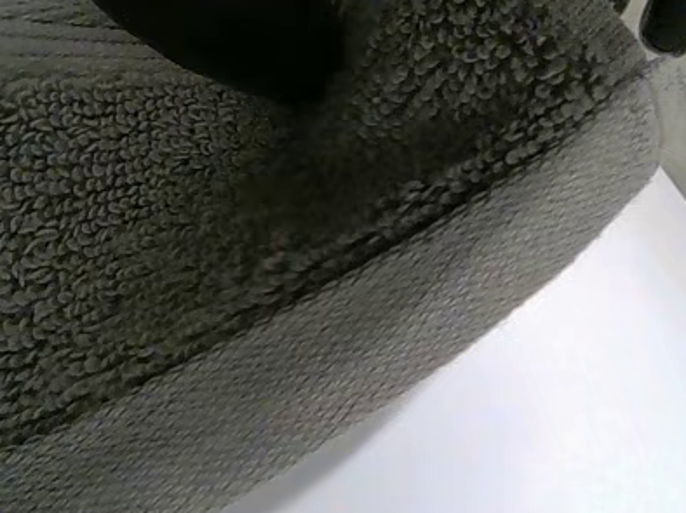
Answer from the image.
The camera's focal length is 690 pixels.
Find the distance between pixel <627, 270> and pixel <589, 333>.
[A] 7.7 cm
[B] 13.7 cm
A
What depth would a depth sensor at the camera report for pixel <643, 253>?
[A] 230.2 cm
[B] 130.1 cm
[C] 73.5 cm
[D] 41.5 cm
D
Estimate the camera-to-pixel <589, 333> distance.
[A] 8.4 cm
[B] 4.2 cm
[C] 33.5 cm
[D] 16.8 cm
C
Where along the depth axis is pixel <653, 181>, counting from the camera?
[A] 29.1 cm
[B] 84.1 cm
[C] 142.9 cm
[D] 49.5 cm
D
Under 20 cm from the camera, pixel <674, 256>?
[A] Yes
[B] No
B
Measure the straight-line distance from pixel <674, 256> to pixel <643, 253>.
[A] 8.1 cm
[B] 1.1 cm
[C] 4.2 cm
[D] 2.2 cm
C
